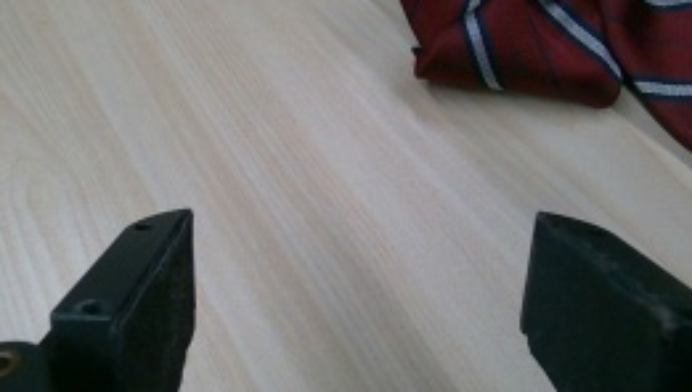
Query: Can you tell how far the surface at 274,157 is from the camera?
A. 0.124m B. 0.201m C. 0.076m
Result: B
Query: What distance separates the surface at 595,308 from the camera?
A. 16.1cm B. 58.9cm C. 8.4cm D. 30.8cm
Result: C
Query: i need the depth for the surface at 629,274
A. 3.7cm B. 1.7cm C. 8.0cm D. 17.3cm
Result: C
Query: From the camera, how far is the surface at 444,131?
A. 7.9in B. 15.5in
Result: A
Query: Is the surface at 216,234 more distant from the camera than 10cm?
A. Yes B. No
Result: A
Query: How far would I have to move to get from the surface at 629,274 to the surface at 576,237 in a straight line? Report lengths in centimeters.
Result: 1.3cm
